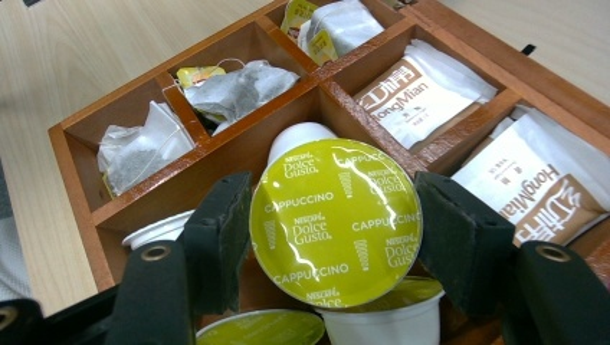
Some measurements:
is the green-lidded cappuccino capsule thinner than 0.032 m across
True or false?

False

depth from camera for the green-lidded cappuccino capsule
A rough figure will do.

~0.09 m

